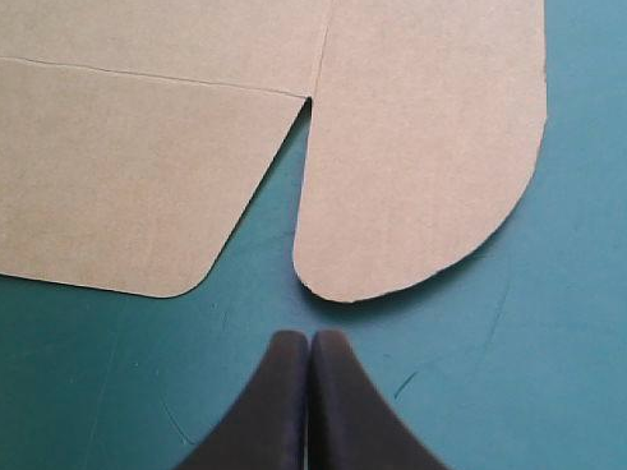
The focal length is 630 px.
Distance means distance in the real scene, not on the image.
Euclidean distance the point at (207, 344) to the point at (204, 308): 0.5 inches
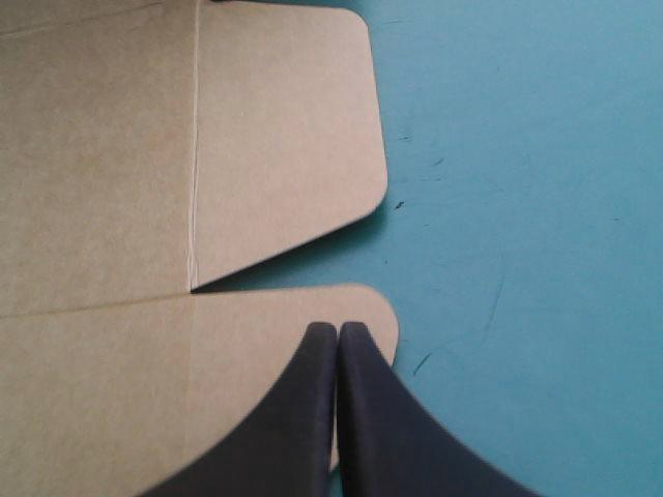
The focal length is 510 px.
Euclidean distance the point at (630, 28) to the point at (477, 468): 9.8 inches
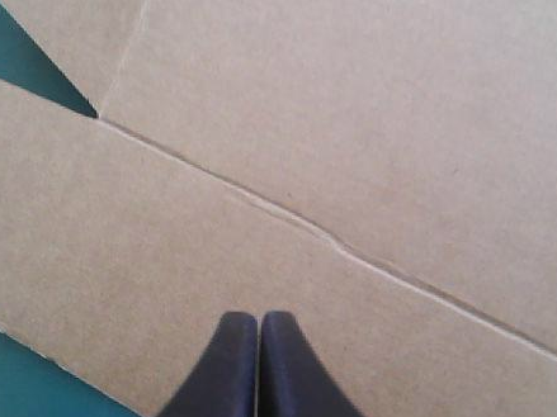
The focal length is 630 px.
Euclidean distance the point at (277, 322) to the point at (425, 127): 5.4 inches
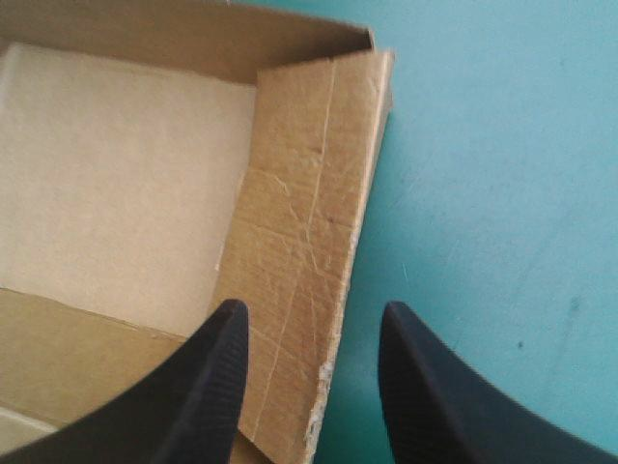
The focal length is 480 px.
Euclidean distance the point at (431, 294) to the point at (605, 169): 4.7 inches
